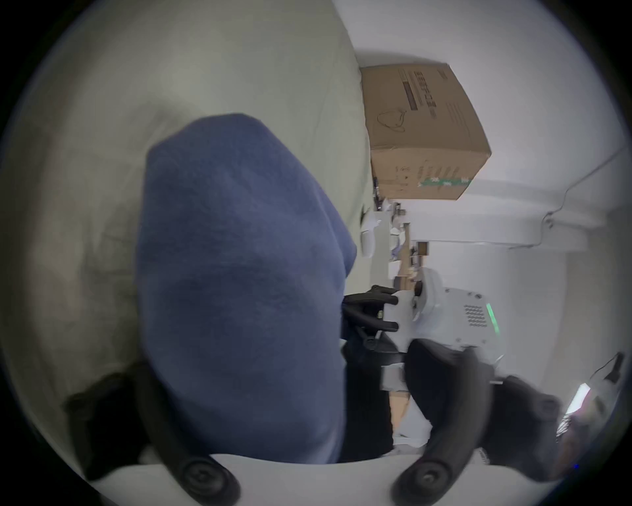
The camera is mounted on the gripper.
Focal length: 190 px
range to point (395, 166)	67.2 cm
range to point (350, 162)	31.0 cm
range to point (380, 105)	59.1 cm
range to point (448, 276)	248.8 cm
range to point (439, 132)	49.7 cm
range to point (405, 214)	267.2 cm
